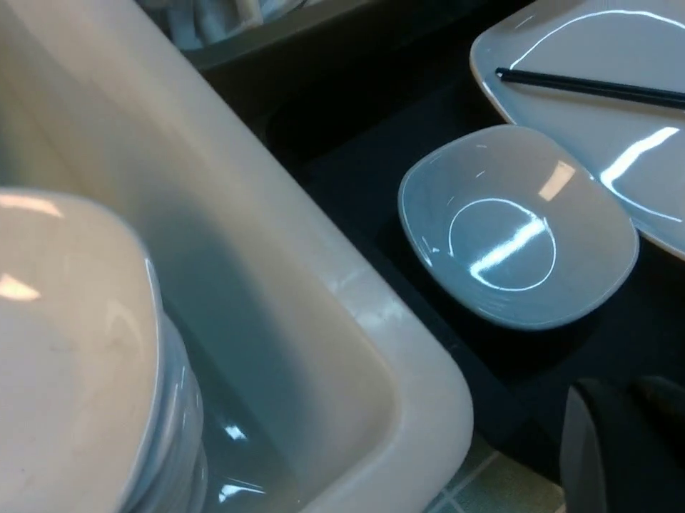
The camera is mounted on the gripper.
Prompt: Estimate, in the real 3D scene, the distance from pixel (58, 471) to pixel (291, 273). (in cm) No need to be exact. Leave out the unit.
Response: 9

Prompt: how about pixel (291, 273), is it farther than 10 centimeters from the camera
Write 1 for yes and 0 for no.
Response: 1

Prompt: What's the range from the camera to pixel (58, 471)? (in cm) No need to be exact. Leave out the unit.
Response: 18

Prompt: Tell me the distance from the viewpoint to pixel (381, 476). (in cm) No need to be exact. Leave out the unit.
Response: 18

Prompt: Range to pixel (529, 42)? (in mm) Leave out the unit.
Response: 471

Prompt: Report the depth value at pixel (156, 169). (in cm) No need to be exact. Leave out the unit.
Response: 26

